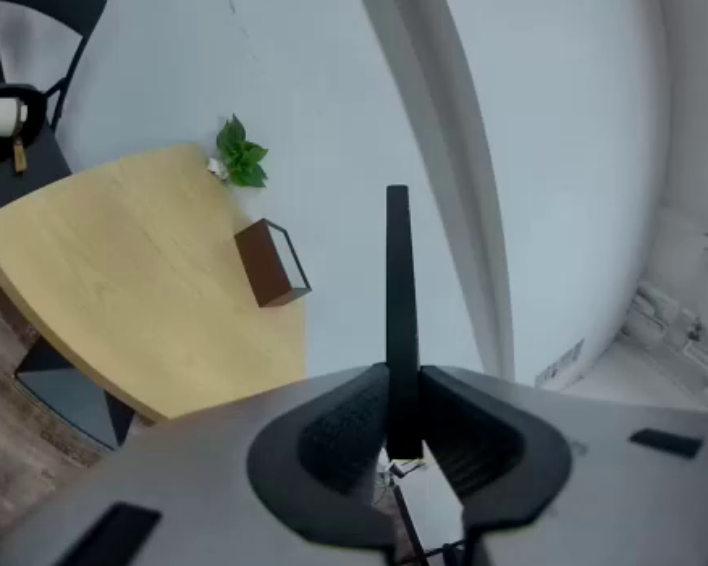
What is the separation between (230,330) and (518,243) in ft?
3.111

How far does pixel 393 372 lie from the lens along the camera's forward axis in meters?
0.115

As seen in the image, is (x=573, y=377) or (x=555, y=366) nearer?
(x=555, y=366)

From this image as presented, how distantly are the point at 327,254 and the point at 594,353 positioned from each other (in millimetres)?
2957

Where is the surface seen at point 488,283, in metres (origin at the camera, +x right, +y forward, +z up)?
(0.658, 1.087, -0.018)

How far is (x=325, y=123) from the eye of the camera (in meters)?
0.629

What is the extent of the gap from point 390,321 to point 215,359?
1.283ft

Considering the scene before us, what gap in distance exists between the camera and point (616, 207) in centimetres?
82.0

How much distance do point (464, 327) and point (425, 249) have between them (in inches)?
22.81

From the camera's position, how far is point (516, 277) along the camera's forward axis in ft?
2.914

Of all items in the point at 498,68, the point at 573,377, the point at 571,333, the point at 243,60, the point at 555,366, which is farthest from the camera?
the point at 573,377

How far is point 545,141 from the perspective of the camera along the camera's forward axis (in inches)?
22.66

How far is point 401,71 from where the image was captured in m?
0.556

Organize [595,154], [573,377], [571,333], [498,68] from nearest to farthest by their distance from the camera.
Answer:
1. [498,68]
2. [595,154]
3. [571,333]
4. [573,377]

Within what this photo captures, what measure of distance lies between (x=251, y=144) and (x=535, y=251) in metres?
1.105

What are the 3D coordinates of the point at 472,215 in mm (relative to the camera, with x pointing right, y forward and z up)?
(466, 862, 261)

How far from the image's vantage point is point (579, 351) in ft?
5.391

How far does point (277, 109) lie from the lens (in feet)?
1.936

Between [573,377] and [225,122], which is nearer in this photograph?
[225,122]

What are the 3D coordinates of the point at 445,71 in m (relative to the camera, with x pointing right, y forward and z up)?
(0.248, 0.532, 0.630)

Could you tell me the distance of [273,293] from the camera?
0.594 metres

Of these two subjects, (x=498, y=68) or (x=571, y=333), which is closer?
(x=498, y=68)
